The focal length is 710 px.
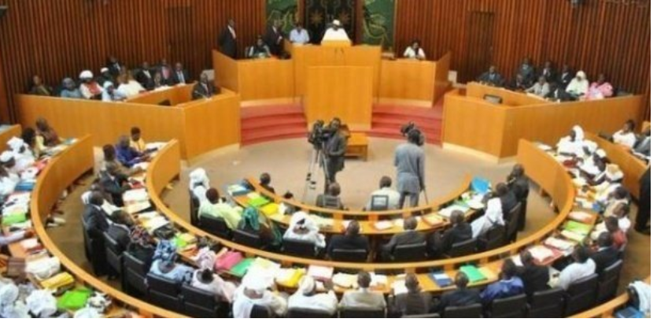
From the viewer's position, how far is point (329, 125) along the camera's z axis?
10.7m

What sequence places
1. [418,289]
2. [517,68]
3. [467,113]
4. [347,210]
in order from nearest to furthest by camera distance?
1. [418,289]
2. [347,210]
3. [467,113]
4. [517,68]

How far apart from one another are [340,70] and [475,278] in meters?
6.92

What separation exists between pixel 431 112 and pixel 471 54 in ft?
8.29

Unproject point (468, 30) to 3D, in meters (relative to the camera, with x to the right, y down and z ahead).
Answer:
(3.21, -3.03, 16.25)

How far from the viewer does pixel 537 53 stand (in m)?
15.1

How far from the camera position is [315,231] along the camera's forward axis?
8.16 m

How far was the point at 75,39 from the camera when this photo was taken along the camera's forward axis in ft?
45.2

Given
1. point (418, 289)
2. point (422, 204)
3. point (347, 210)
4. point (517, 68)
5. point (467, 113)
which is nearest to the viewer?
point (418, 289)

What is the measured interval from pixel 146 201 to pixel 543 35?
958 cm

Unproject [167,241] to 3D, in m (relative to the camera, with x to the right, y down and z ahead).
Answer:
(-1.73, 0.85, 7.66)

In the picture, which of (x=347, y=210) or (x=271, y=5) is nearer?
(x=347, y=210)

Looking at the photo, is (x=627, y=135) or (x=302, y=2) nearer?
(x=627, y=135)

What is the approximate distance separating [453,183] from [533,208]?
1428 mm

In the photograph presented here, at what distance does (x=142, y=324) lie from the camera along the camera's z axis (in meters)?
2.88

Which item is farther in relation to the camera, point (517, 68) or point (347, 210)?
point (517, 68)

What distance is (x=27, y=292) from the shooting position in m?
6.78

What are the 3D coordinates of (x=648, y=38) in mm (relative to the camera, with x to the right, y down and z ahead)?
(5924, -2292, 13133)

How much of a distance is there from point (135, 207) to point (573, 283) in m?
5.27

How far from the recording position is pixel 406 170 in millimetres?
9664

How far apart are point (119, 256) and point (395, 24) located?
10.6m

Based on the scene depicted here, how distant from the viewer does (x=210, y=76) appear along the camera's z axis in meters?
16.3

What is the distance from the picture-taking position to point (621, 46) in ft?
44.8
